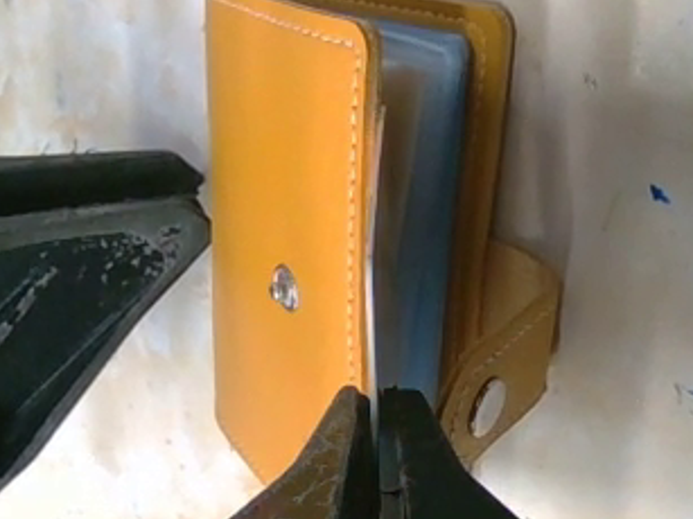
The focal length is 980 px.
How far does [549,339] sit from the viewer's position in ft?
0.575

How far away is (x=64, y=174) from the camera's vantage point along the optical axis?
0.756 ft

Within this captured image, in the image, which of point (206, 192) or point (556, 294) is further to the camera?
point (206, 192)

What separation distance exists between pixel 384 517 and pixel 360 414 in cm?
3.8

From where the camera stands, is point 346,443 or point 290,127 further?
point 290,127

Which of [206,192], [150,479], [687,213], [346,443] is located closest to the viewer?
[346,443]

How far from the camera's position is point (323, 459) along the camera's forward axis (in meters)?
0.111

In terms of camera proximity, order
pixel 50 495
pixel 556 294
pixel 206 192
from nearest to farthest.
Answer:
1. pixel 556 294
2. pixel 206 192
3. pixel 50 495

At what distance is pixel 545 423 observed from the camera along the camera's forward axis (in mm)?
185

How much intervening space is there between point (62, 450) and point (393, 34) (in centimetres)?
24.6

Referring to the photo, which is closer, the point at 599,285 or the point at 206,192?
the point at 599,285

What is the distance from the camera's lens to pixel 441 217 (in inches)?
6.39

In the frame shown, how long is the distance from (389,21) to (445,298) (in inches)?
1.85

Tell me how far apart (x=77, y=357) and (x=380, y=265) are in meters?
0.093

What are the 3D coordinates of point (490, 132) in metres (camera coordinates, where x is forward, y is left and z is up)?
(0.170, -0.025, 0.022)

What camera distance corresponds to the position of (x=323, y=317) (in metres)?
0.169

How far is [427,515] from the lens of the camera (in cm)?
9.3

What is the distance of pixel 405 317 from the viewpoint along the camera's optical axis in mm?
166

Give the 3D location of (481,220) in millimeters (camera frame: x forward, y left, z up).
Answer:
(170, -24, 7)

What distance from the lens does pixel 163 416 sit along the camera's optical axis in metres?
0.293

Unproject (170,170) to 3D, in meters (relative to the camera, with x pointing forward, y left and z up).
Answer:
(0.233, 0.041, 0.021)

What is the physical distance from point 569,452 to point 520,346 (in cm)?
2.8

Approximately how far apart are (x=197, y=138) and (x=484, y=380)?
0.380 feet
